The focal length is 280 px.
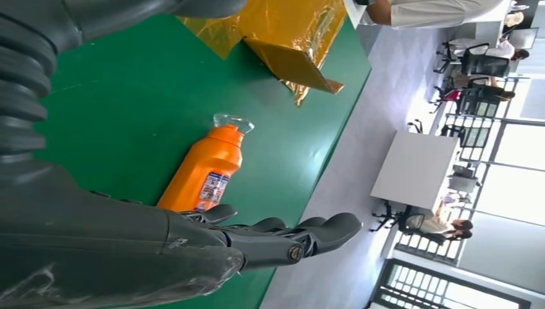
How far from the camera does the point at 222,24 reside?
0.333m

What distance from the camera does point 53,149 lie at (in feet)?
0.745

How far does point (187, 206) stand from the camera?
11.47 inches

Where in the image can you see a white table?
[414,170]
